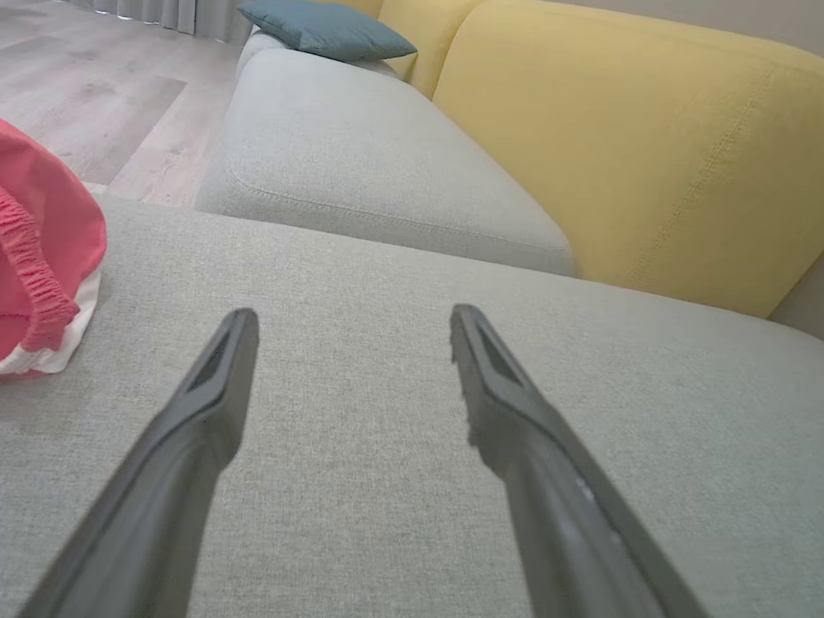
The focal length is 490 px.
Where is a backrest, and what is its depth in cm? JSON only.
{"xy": [686, 136], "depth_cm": 64.7}
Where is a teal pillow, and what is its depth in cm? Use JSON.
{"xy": [322, 29], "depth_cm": 157.8}
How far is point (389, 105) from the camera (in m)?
1.125
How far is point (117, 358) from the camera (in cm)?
26.4
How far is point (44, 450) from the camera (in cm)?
21.1
